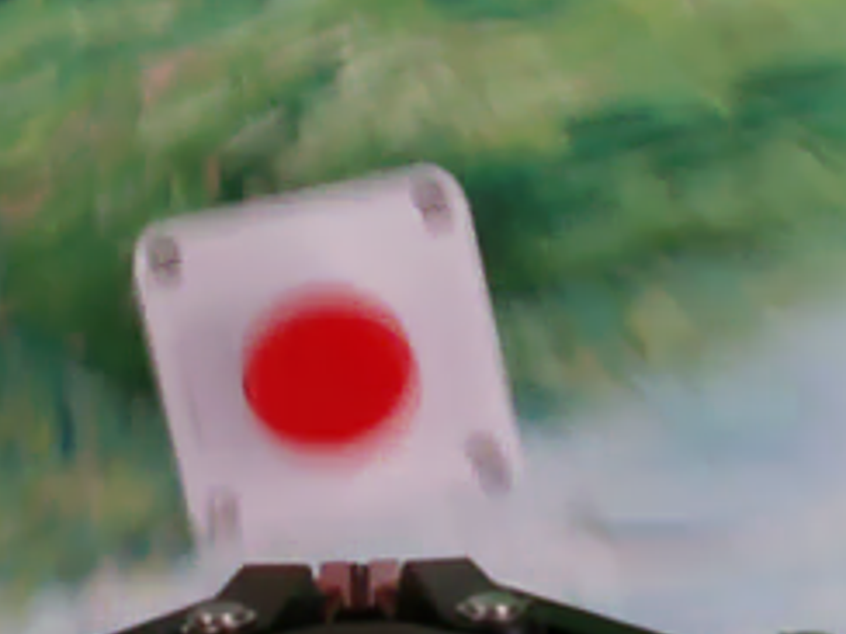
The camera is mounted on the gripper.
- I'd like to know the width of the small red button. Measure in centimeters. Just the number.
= 3
